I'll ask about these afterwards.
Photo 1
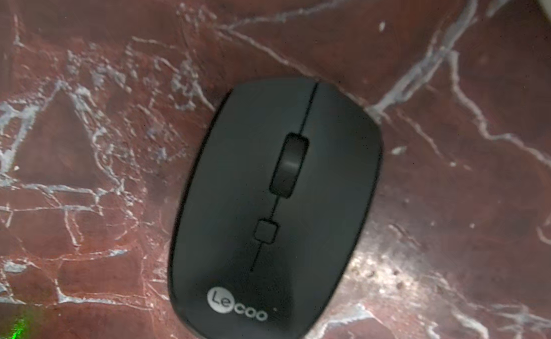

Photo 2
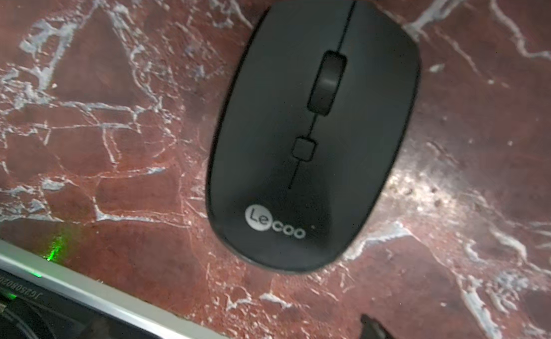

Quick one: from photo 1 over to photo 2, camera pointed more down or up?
down
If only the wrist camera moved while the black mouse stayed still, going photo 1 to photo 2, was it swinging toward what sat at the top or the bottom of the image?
the bottom
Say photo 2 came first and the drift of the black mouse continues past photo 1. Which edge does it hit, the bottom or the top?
the bottom
